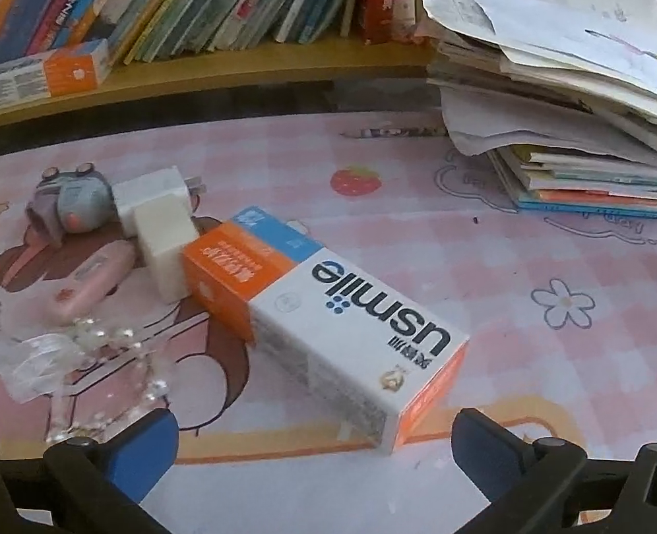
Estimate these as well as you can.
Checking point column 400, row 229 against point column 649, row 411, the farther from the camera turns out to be point column 400, row 229.
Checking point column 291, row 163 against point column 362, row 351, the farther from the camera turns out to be point column 291, row 163.
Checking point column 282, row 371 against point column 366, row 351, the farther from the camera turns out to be point column 282, row 371.
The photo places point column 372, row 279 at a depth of 23.7 centimetres.
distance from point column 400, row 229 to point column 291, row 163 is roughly 11.5 centimetres
